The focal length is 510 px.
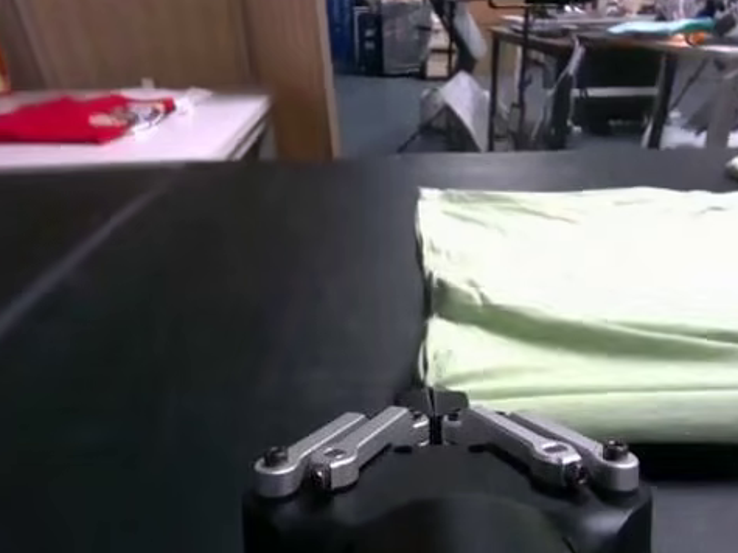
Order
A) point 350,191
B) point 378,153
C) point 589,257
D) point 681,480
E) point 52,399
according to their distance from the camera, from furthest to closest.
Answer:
point 378,153 → point 350,191 → point 589,257 → point 52,399 → point 681,480

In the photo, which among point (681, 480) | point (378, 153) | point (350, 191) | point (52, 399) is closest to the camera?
point (681, 480)

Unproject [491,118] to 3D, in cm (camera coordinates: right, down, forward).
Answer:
(79.0, -100.8, 321.3)

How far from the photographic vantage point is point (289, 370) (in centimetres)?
28.7

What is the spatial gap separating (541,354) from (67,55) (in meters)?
1.40

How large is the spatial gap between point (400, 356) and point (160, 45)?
4.221 ft

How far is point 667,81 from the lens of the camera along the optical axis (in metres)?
2.10

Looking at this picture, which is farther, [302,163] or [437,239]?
[302,163]

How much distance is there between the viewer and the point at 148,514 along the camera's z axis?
0.21 metres

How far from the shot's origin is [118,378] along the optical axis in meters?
0.29

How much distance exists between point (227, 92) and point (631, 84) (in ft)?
11.33

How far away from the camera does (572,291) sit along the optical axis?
314mm

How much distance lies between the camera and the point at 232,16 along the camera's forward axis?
1.30 meters

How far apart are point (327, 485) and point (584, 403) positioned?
153 millimetres

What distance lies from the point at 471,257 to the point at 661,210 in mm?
195

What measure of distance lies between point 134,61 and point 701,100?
3.05 metres

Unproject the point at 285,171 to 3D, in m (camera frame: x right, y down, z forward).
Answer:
(-0.093, -0.118, 0.585)

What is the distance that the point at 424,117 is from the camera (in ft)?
12.43

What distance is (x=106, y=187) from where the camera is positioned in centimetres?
57.2

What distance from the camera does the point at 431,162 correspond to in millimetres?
589

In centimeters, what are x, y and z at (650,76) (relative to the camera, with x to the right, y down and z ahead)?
(202.4, -143.5, 349.5)

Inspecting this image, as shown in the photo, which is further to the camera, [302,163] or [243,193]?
[302,163]
